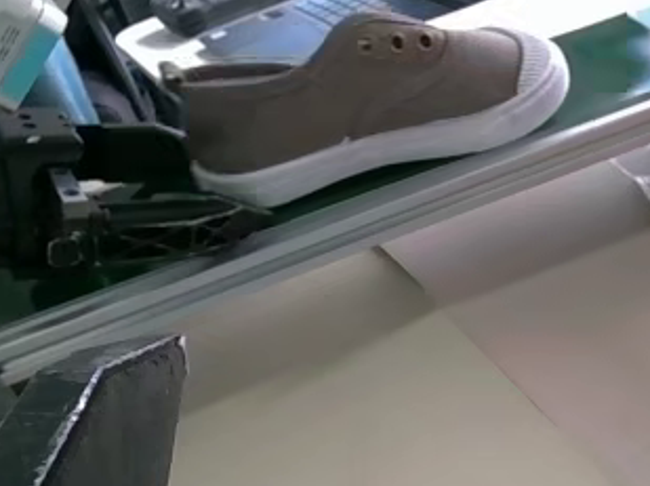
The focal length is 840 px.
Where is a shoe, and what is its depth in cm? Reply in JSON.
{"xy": [394, 91], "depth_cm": 33.4}
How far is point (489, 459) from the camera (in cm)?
31.4
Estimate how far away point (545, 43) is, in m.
0.358
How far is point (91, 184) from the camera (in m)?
0.354
